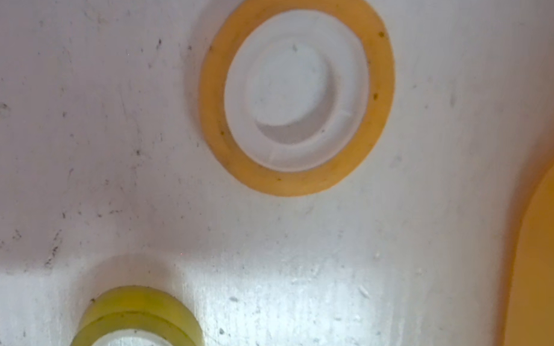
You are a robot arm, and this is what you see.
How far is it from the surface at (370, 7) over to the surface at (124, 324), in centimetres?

10.6

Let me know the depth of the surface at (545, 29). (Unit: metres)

0.145

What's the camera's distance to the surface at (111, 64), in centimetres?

11.5

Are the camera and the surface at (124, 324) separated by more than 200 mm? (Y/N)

N

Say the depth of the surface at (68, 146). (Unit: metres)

0.115

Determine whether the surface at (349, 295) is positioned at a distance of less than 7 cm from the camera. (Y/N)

N

